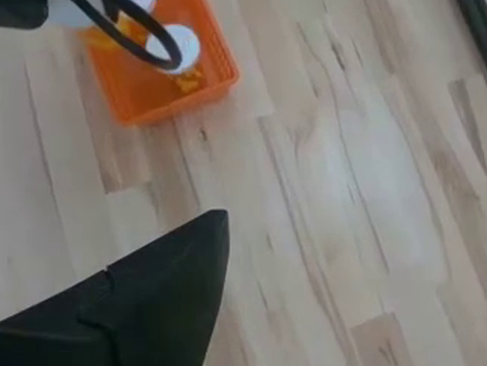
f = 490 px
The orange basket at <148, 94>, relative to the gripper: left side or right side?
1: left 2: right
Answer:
1: left
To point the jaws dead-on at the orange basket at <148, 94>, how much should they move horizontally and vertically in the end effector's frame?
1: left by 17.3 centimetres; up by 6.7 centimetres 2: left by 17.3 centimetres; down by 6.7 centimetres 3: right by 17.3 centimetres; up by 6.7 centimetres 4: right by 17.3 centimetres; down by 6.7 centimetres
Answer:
2: left by 17.3 centimetres; down by 6.7 centimetres
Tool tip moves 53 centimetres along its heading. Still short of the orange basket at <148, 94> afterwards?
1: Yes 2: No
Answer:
2: No
